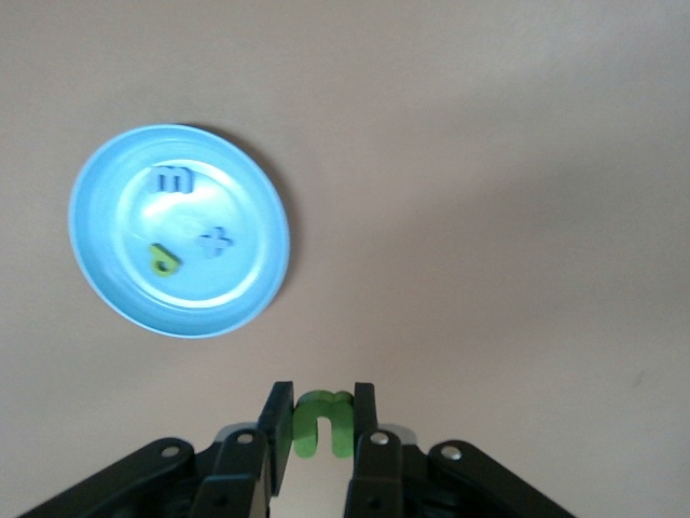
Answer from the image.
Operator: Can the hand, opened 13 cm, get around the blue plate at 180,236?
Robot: No
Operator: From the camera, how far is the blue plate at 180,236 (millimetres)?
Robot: 402
